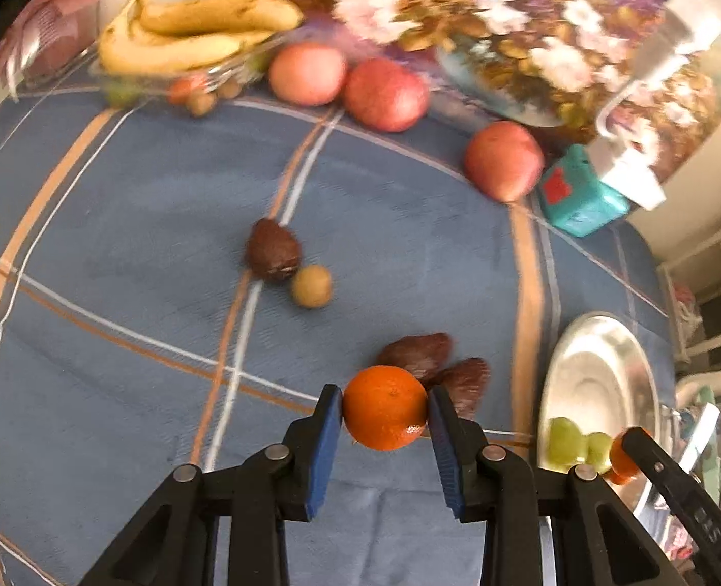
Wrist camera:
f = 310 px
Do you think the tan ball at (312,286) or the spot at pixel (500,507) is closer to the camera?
The spot at pixel (500,507), by the look of it.

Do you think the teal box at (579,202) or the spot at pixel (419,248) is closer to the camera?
The spot at pixel (419,248), by the look of it.

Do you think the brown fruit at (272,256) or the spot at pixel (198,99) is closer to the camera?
The brown fruit at (272,256), by the look of it.

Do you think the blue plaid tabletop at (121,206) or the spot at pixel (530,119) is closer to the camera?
The blue plaid tabletop at (121,206), by the look of it.

